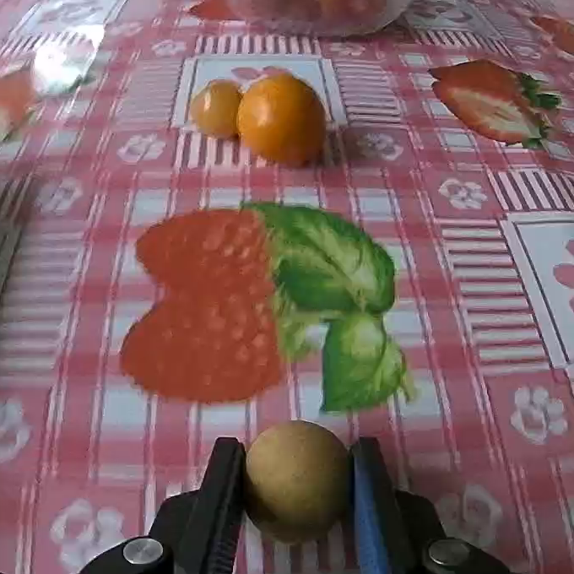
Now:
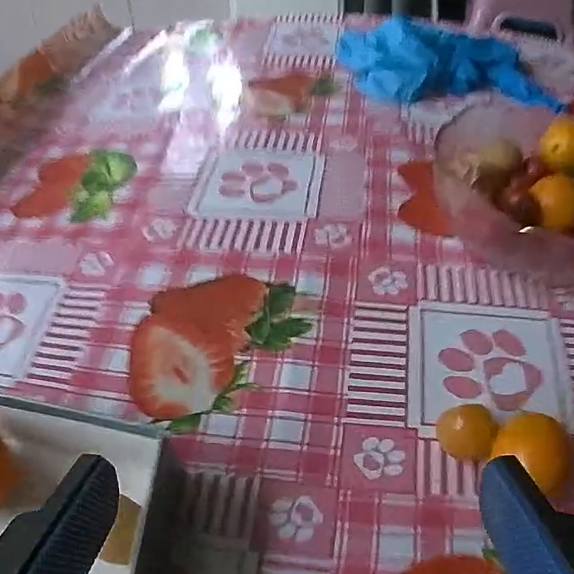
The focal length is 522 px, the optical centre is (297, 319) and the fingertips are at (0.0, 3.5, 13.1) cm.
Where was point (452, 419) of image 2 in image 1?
[202, 101]
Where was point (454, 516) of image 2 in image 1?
[211, 179]
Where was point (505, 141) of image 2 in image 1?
out of view
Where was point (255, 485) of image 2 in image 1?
[27, 182]
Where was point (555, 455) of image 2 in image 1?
[300, 109]
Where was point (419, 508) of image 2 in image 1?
[176, 176]
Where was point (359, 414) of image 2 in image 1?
[127, 123]
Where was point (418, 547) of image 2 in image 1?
[172, 205]
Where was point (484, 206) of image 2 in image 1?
out of view
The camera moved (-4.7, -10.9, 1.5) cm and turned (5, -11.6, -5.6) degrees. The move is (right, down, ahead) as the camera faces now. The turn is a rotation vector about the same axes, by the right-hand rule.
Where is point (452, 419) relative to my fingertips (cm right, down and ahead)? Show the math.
Match in image 1: (202, 101)
Lens distortion: too large to triangulate
Depth ≈ 18.4 cm
Right of the camera ≈ 5.7 cm
Down from the camera ≈ 3.7 cm
From the fingertips = (right, down, depth) - fingertips = (5.7, 3.7, 18.4) - (0.0, 3.5, 13.1) = (5.7, 0.2, 5.3) cm
Between the fingers? no
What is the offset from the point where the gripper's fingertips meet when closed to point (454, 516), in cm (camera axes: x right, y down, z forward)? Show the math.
Match in image 1: (211, 179)
Lens distortion: too large to triangulate
Depth ≈ 17.8 cm
Right of the camera ≈ 5.8 cm
Down from the camera ≈ 7.3 cm
From the fingertips = (right, down, depth) - fingertips = (5.8, 7.3, 17.8) - (0.0, 3.5, 13.1) = (5.8, 3.8, 4.7) cm
Between the fingers? no
